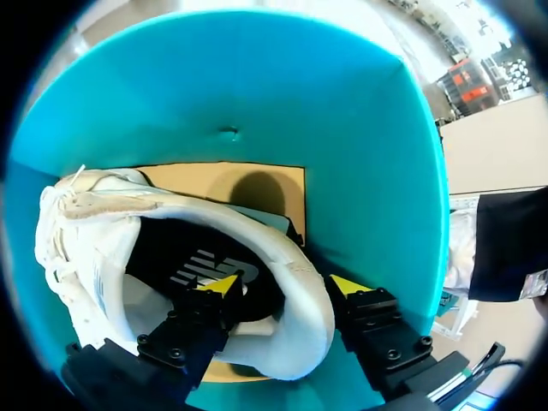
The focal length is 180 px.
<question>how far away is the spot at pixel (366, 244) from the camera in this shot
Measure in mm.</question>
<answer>I'd estimate 89 millimetres.</answer>
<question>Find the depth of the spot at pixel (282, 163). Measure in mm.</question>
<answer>Roughly 163 millimetres.</answer>
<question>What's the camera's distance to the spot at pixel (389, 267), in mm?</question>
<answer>The depth is 71 millimetres.</answer>
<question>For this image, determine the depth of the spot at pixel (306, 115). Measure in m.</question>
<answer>The camera is 0.093 metres from the spot at pixel (306, 115).</answer>
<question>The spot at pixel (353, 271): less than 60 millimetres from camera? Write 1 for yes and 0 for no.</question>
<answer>0</answer>
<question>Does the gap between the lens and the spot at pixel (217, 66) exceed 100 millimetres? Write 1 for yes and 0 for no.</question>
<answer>0</answer>
